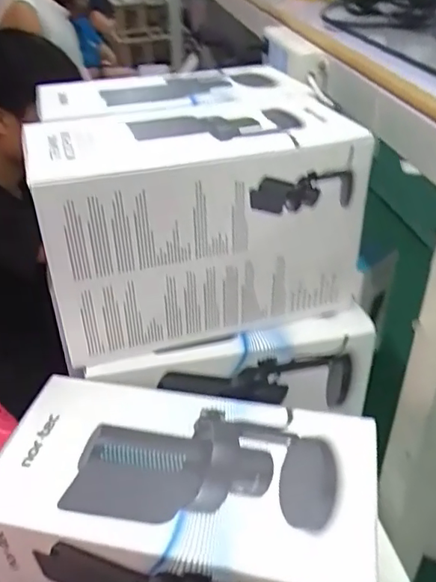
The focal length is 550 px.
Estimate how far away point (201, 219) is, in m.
0.379
